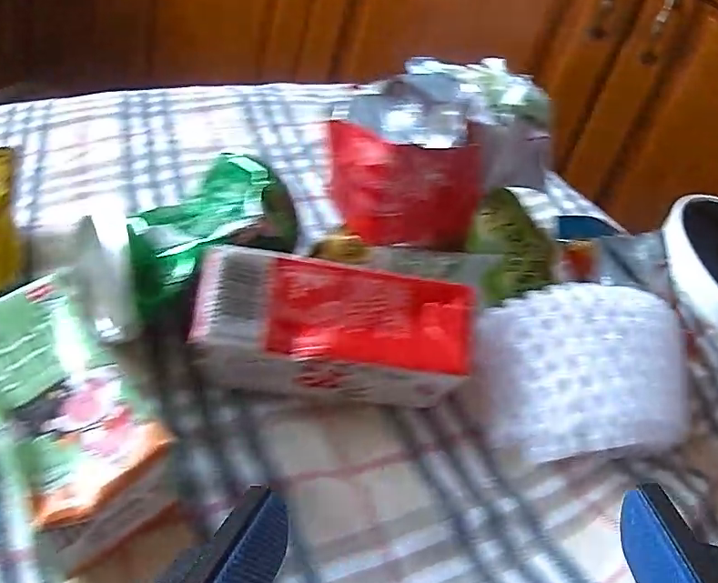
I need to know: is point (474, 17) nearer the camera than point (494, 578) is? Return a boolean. false
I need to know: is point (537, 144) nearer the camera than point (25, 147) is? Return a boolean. true
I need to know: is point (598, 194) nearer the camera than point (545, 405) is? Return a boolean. false
